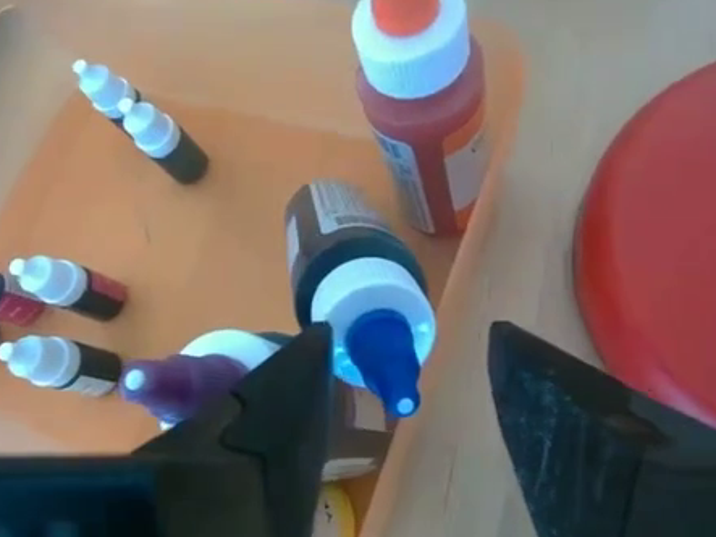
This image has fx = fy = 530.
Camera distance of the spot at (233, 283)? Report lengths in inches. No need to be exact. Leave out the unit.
9
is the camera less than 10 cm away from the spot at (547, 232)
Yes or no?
No
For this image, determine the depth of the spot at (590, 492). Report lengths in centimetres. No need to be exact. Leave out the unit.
7
